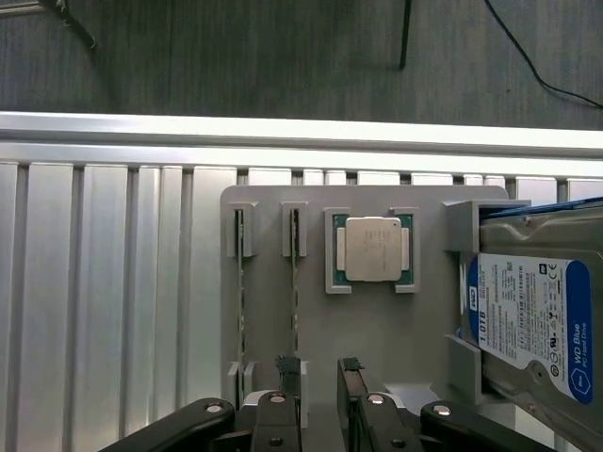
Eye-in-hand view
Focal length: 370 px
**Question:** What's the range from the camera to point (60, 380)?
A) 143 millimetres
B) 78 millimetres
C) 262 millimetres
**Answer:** C) 262 millimetres

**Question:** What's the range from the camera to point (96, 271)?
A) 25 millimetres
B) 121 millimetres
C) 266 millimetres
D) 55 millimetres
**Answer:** C) 266 millimetres

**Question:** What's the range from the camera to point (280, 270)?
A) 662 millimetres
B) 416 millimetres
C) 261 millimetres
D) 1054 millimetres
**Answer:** C) 261 millimetres

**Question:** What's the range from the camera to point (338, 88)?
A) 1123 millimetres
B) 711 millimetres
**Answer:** A) 1123 millimetres

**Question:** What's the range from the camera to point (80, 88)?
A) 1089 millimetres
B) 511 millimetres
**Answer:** A) 1089 millimetres

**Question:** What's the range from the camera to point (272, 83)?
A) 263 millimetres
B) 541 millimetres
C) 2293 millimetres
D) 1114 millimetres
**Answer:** D) 1114 millimetres

